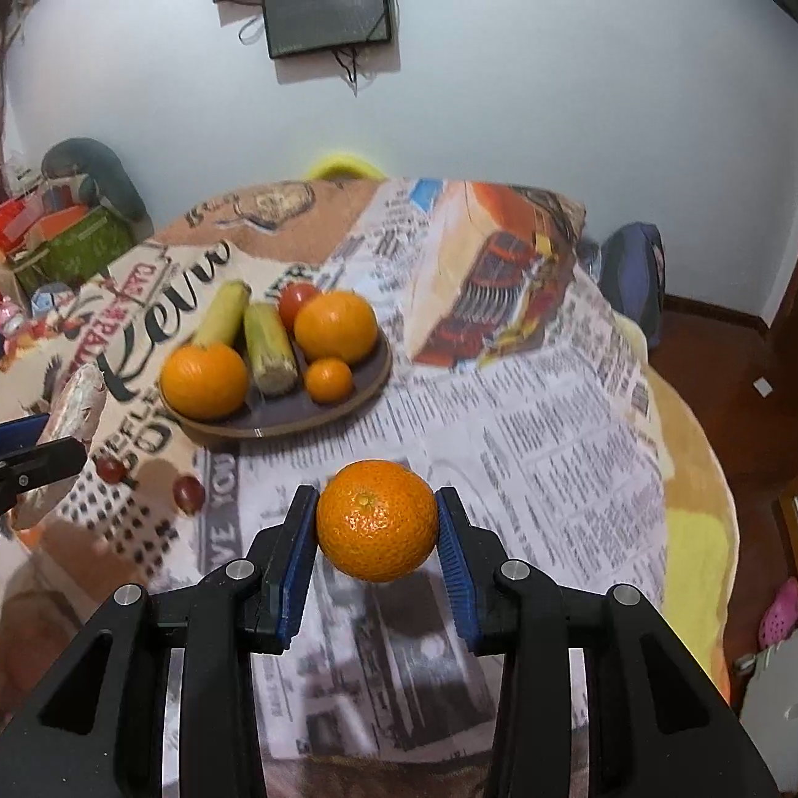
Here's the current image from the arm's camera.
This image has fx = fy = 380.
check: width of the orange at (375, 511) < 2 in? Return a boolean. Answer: True
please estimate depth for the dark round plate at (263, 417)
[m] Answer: It's 0.265 m away.
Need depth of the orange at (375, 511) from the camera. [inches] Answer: Its depth is about 3.9 in.
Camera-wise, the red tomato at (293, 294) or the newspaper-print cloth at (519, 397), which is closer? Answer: The nearer one is the newspaper-print cloth.
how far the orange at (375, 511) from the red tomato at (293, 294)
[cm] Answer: roughly 27.3 cm
